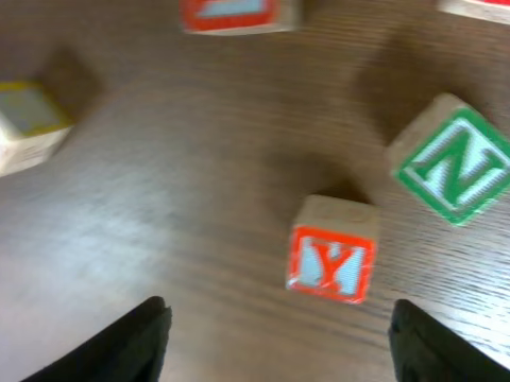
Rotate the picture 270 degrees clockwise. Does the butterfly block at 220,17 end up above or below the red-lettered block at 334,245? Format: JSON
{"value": "below"}
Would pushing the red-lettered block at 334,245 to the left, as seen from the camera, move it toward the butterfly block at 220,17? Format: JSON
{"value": "yes"}
